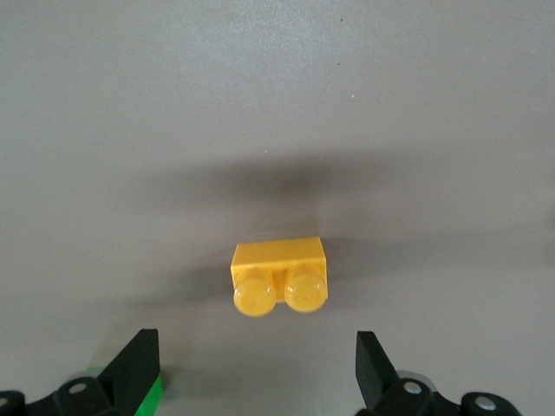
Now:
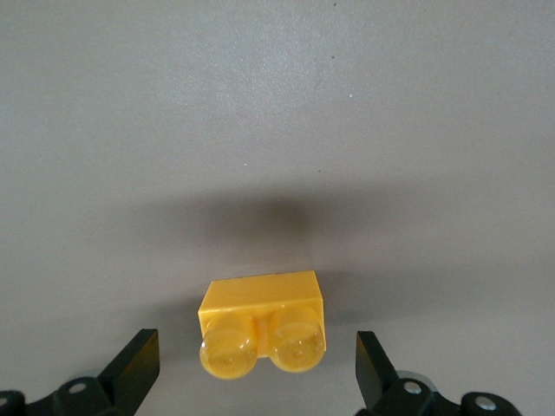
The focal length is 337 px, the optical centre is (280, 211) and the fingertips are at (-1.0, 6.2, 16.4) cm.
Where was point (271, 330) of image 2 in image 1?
[286, 281]
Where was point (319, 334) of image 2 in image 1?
[323, 285]
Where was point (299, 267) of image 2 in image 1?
[308, 234]
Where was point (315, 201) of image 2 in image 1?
[322, 178]
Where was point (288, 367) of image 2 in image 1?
[299, 308]
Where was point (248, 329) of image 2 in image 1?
[269, 280]
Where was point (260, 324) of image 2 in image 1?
[278, 277]
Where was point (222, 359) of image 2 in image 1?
[250, 301]
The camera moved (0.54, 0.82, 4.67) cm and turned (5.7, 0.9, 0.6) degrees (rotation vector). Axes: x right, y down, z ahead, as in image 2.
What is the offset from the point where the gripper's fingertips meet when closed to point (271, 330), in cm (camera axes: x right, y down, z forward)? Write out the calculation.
Match in image 1: (286, 281)
Lens distortion: small
Corrected for the turn = (286, 281) rotated by (-5.7, -0.9, -0.6) degrees = (282, 317)
Disparity in y = 317 - 330 = -13 px
Pixels from centre = 317 - 211 = 106 px
Depth = (focal length * move down - pixels from centre * move ahead) / disparity = (337 * 0.82 - 106 * 4.67) / (-13) = (276.34 - 495.02) / (-13) = -218.68 / (-13) = 16.8 cm
Right of the camera = (x - centre x) * depth / focal length = (271 - 280) * 16.8 / 337 = -0.4 cm
Down from the camera = (y - centre y) * depth / focal length = (330 - 211) * 16.8 / 337 = 5.9 cm
From the fingertips = (right, down, depth) - fingertips = (-0.4, 5.9, 16.8) - (-1.0, 6.2, 16.4) = (0.6, -0.3, 0.4) cm
Would closing now pinch that exact spot? yes
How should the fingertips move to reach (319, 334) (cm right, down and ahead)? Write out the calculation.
Match in image 1: (323, 285)
Lens distortion: small
Corrected for the turn = (323, 285) rotated by (-5.7, -0.9, -0.6) degrees = (320, 320)
Disparity in y = 320 - 334 = -14 px
Pixels from centre = 320 - 211 = 109 px
Depth = (focal length * move down - pixels from centre * move ahead) / disparity = (337 * 0.82 - 109 * 4.67) / (-14) = (276.34 - 509.03) / (-14) = -232.69 / (-14) = 16.6 cm
Right of the camera = (x - centre x) * depth / focal length = (319 - 280) * 16.6 / 337 = 1.9 cm
Down from the camera = (y - centre y) * depth / focal length = (334 - 211) * 16.6 / 337 = 6.1 cm
From the fingertips = (right, down, depth) - fingertips = (1.9, 6.1, 16.6) - (-1.0, 6.2, 16.4) = (2.9, -0.1, 0.2) cm
Would closing now pinch that exact spot? maybe
